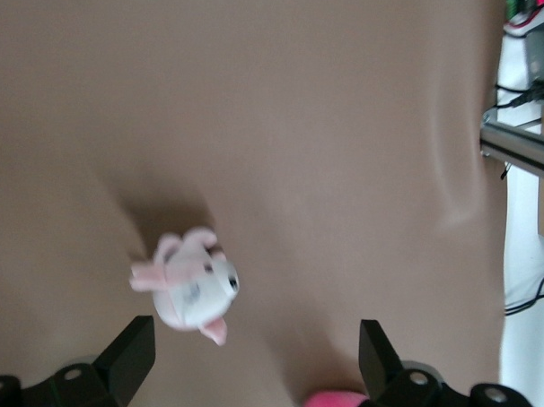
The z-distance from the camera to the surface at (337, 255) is 0.62 m.
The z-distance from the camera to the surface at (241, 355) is 0.68 m.
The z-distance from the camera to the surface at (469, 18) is 0.47 m.
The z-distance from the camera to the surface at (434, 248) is 0.65 m.
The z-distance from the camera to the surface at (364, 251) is 0.63 m.
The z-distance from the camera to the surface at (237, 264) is 0.60 m.
